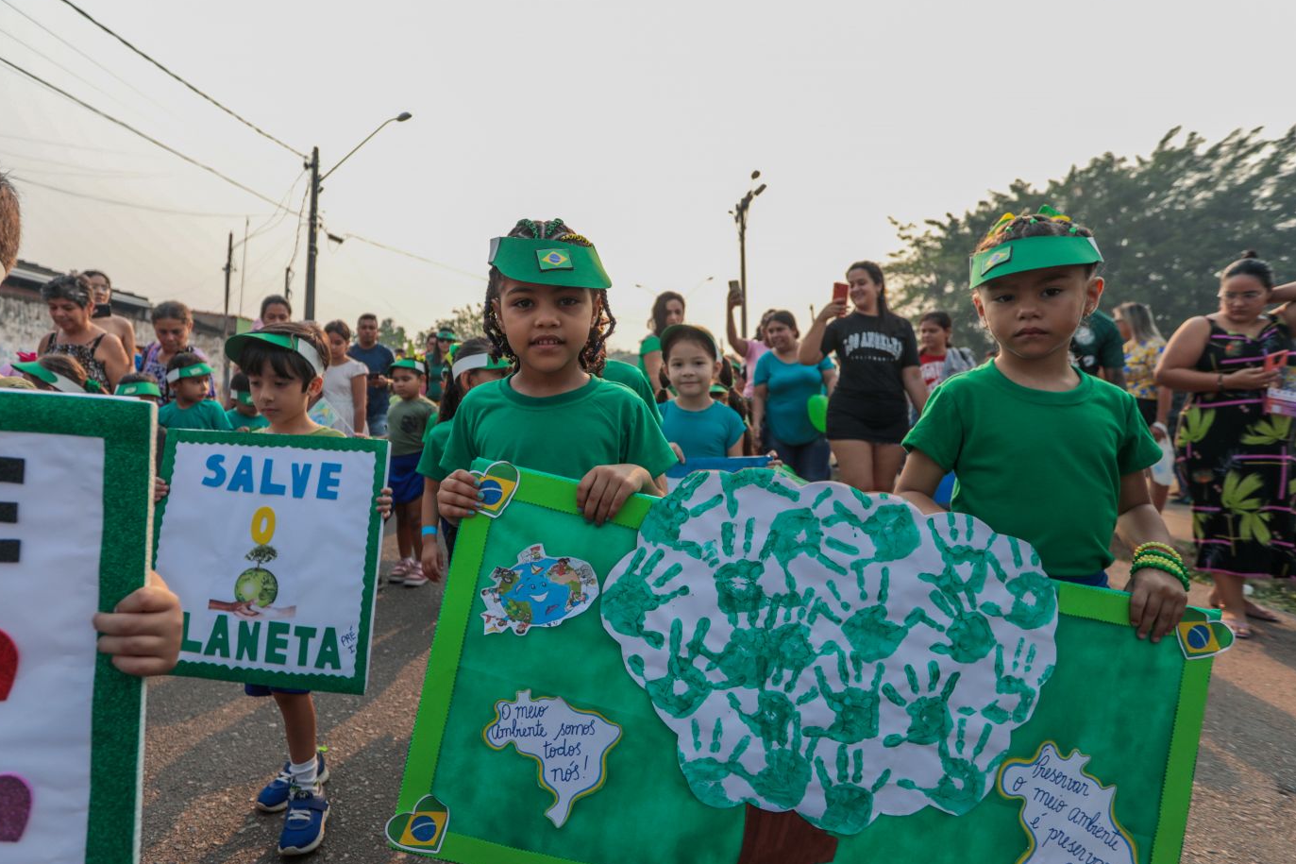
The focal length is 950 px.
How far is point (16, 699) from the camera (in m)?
0.848
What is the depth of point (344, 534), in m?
1.719
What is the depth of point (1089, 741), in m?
1.111
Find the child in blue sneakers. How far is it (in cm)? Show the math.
Location: (289, 414)
Endpoints: (284, 323), (302, 854)
Size in pixels = √((302 − 284)² + (854 − 323)²) = 531 px
Physical size ≈ 105.0 cm
Depth = focal length × physical size ÷ size in pixels = 950 × 105.0 ÷ 531 = 187.9 cm
